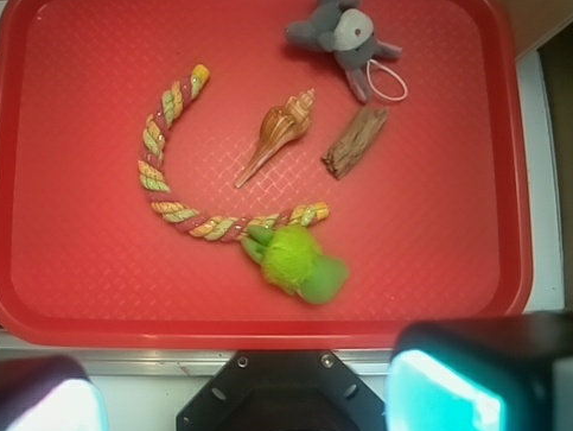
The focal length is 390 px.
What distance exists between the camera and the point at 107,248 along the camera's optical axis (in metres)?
0.277

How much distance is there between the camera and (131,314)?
0.272 m

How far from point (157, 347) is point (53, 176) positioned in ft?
0.494

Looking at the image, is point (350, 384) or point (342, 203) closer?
point (350, 384)

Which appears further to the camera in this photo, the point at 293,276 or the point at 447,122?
the point at 447,122

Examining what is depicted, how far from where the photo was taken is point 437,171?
1.021 feet

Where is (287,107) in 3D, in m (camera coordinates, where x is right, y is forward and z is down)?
(0.001, 0.277, -0.075)

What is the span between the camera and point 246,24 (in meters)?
0.312

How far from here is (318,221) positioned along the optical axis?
295 millimetres

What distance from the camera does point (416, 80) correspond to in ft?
1.050

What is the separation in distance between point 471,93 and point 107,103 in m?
0.287

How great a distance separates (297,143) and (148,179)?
0.374ft

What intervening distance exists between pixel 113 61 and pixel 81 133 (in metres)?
0.063

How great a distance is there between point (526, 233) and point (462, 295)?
0.215 ft

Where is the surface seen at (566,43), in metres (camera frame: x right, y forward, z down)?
(0.224, 0.315, -0.138)

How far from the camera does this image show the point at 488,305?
0.986 feet

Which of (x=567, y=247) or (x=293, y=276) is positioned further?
(x=567, y=247)

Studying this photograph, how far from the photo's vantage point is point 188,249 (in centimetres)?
28.3

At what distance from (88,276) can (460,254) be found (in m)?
0.280

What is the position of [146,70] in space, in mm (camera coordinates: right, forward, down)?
(-108, 299, -113)

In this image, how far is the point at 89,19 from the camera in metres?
0.301
